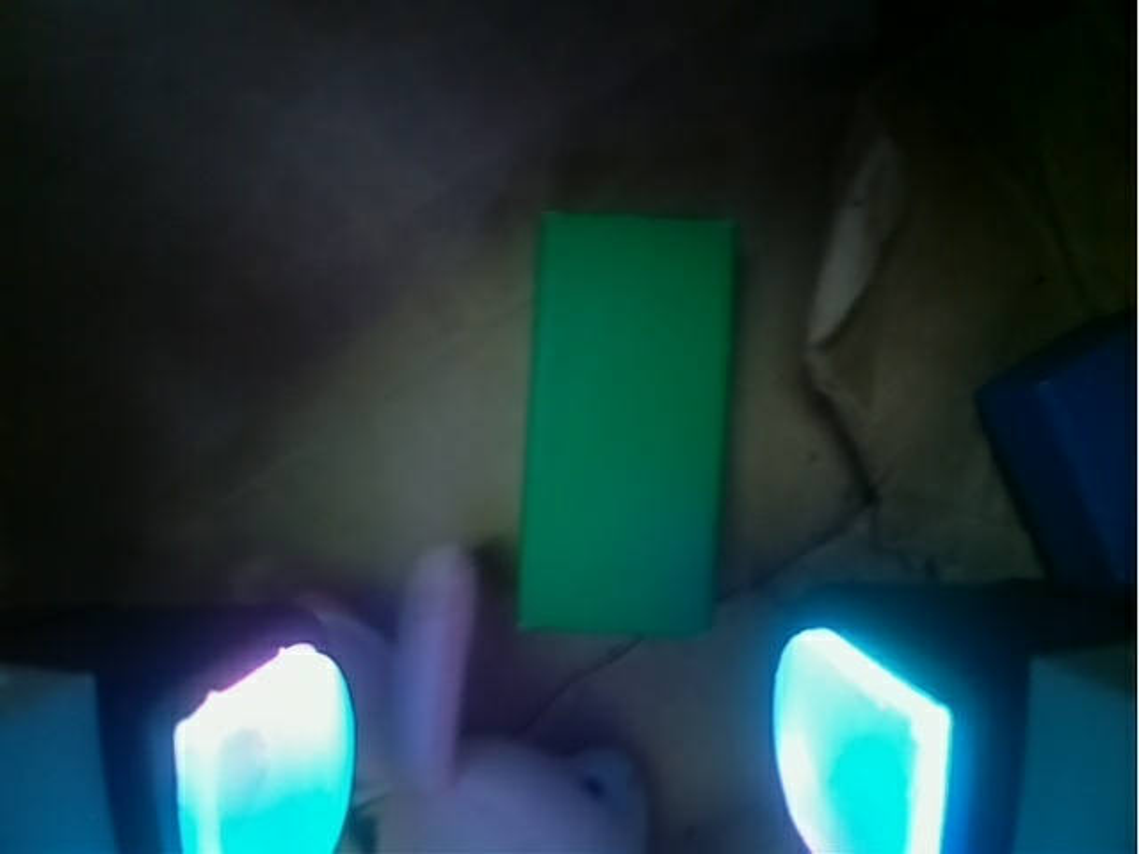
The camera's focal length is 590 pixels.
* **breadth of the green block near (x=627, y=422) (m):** 0.026
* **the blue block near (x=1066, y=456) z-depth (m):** 0.073
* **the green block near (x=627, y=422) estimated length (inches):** 2.2
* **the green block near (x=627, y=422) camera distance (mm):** 77
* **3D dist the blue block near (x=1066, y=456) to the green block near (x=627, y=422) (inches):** 2.3
